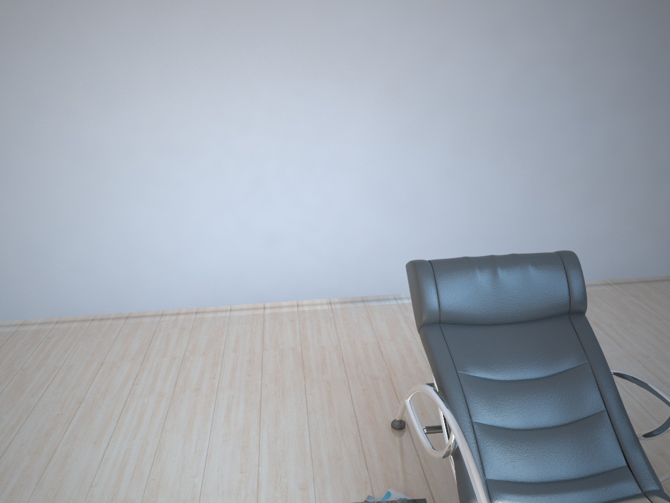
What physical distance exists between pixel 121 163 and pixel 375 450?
8.22 feet

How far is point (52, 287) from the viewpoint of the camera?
4126 millimetres

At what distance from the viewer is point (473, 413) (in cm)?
215

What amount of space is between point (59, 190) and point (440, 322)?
2.82 m

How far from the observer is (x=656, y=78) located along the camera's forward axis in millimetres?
4061

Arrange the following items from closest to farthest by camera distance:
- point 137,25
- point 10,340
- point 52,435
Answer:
point 52,435 < point 137,25 < point 10,340

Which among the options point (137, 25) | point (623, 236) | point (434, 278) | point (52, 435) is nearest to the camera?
point (434, 278)

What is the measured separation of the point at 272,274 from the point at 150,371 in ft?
3.72

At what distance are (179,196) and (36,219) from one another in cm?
97

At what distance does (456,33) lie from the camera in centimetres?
382

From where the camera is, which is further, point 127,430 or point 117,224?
point 117,224

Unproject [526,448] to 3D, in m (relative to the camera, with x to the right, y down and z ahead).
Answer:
(0.69, 0.71, 2.11)

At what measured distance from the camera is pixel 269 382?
338cm

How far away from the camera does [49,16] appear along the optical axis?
11.7 feet

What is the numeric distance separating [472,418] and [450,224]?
2306 mm

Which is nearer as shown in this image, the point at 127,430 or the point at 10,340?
the point at 127,430

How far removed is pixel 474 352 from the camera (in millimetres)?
2331

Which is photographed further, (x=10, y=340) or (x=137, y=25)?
(x=10, y=340)

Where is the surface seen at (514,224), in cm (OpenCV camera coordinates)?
(134, -20, 432)

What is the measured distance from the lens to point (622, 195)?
4.33 metres

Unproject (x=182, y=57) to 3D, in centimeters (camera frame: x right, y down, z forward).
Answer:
(-97, -124, 371)

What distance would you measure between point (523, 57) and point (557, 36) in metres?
0.26

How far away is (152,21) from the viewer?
3622mm
